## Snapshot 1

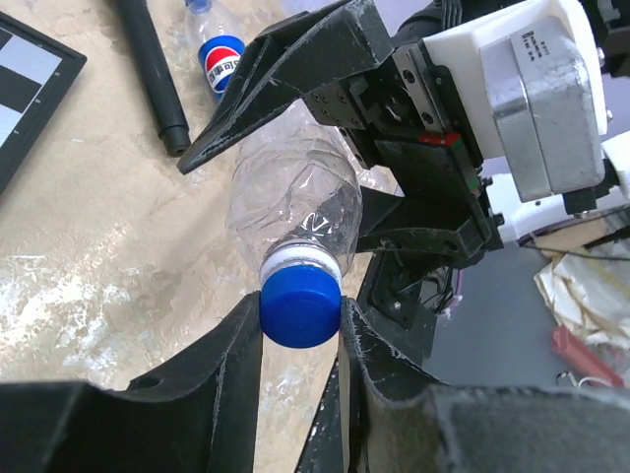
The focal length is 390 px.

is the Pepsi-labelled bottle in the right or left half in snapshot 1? Left.
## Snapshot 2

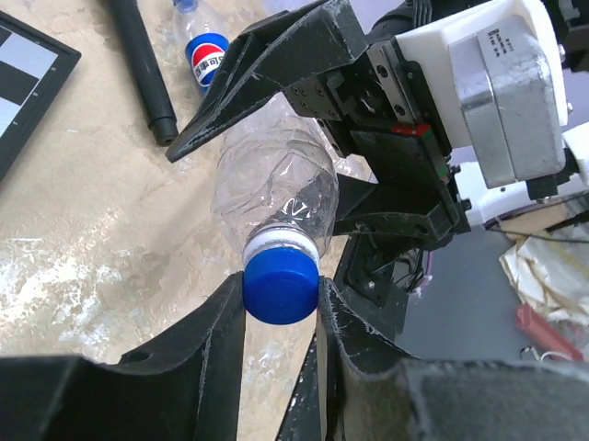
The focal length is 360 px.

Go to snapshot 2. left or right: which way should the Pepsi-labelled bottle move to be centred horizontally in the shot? Right.
